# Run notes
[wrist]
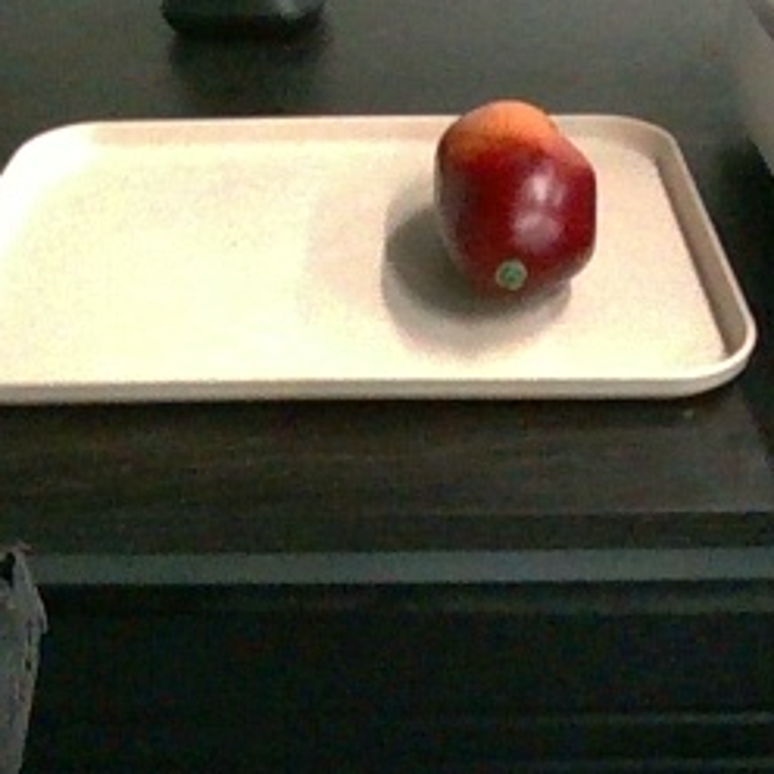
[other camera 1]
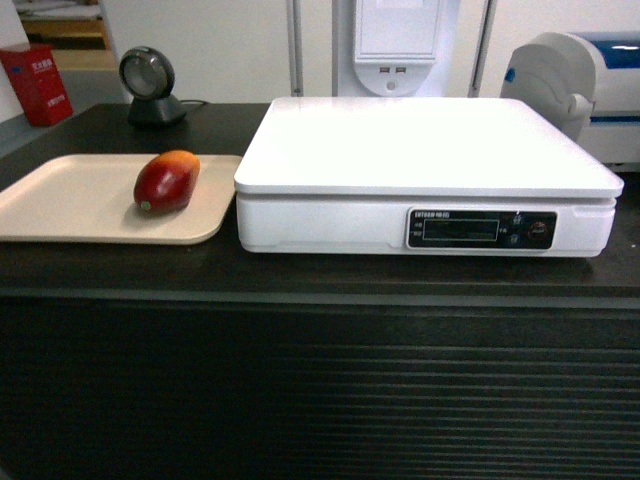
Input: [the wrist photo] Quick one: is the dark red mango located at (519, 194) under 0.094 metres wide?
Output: Yes.
